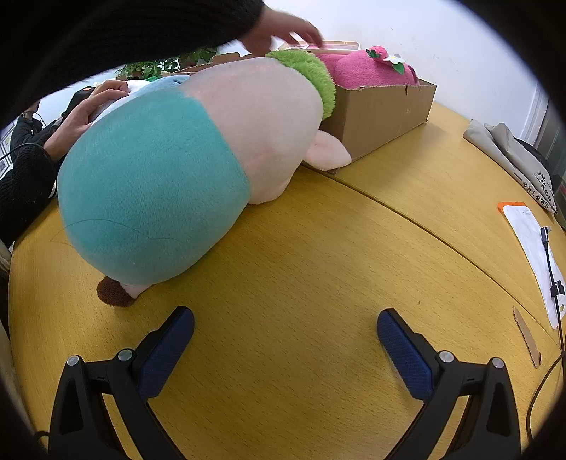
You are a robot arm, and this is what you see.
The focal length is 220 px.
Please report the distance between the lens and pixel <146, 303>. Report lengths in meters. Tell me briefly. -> 0.125 m or so.
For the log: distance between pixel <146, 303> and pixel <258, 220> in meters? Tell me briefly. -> I get 0.105 m.
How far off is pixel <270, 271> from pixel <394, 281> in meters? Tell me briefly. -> That's roughly 0.086 m.
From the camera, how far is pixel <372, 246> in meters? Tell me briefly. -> The depth is 0.154 m.
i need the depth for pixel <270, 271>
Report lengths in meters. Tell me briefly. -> About 0.143 m.
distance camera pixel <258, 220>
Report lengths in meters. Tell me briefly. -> It's roughly 0.167 m from the lens.
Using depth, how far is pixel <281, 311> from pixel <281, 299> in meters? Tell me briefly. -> It's about 0.008 m.
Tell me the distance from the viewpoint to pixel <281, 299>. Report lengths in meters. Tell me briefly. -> The camera is 0.131 m from pixel <281, 299>.
